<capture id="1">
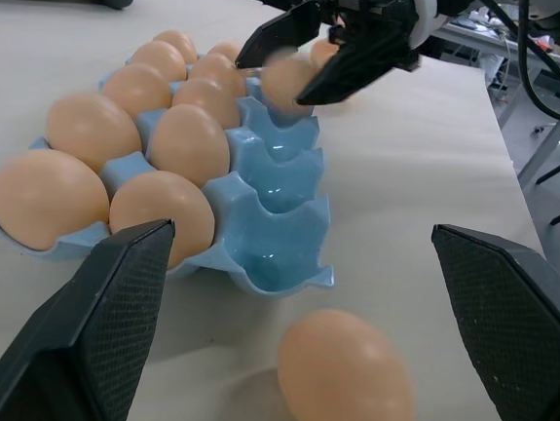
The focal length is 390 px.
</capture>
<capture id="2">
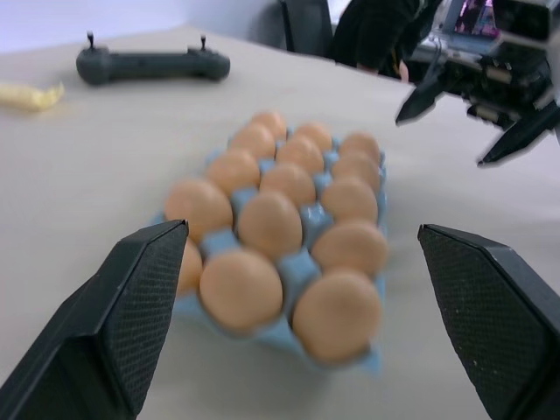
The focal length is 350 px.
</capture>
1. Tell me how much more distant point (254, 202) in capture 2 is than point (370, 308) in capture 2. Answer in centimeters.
about 5.1 cm
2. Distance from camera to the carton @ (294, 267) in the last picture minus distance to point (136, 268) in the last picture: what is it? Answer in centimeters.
about 11.7 cm
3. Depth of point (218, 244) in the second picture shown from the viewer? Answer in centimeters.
about 19.9 cm
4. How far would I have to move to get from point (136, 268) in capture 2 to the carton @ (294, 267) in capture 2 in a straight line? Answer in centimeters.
about 12.4 cm
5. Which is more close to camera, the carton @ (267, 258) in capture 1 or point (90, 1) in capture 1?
the carton @ (267, 258) in capture 1
